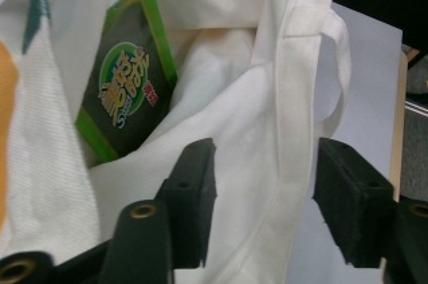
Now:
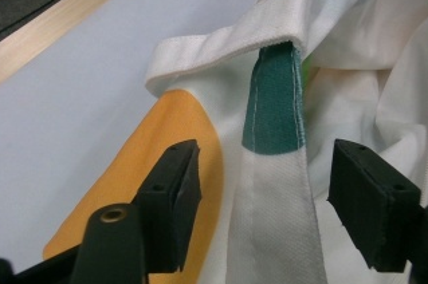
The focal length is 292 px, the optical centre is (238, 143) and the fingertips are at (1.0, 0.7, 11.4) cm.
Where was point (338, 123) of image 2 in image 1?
[201, 72]
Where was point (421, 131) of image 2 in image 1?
[269, 65]
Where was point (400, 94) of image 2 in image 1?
[263, 43]
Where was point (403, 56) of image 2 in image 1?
[264, 11]
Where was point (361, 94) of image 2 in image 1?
[230, 48]
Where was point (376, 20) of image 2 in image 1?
out of view
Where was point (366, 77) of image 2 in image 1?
[237, 34]
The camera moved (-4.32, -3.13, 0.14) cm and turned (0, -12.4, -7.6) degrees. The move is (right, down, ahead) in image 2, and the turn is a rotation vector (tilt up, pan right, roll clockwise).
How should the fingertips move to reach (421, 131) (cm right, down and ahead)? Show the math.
In image 1: (269, 65)
Lens distortion: small
With the camera's turn undone = (269, 65) rotated by (0, 12.4, 7.6) degrees = (346, 70)
Shift in x = 346 − 421 = -75 px
Pixels from centre = 346 − 238 = 108 px
Depth = (focal length × move right − pixels from centre × move ahead) / shift = (292 × (-4.32) − 108 × 0.14) / (-75) = (-1261.44 − 15.12) / (-75) = -1276.56 / (-75) = 17.0 cm
Right of the camera ≈ 10.8 cm
Down from the camera ≈ -0.7 cm
Offset = (right, down, depth) − fingertips = (10.8, -0.7, 17.0) − (1.0, 0.7, 11.4) = (9.8, -1.4, 5.6) cm
Would the fingertips close on that exact spot? no
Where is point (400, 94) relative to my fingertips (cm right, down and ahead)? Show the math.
In image 1: (263, 43)
Lens distortion: small
With the camera's turn undone = (263, 43) rotated by (0, 12.4, 7.6) degrees = (343, 47)
Shift in x = 343 − 400 = -57 px
Pixels from centre = 343 − 238 = 105 px
Depth = (focal length × move right − pixels from centre × move ahead) / shift = (292 × (-4.32) − 105 × 0.14) / (-57) = (-1261.44 − 14.7) / (-57) = -1276.14 / (-57) = 22.4 cm
Right of the camera = (x − centre x) × depth / focal length = (400 − 238) × 22.4 / 292 = 12.4 cm
Down from the camera = (y − centre y) × depth / focal length = (94 − 143) × 22.4 / 292 = -3.8 cm
Offset = (right, down, depth) − fingertips = (12.4, -3.8, 22.4) − (1.0, 0.7, 11.4) = (11.4, -4.5, 11.0) cm
Would the fingertips close on that exact spot? no
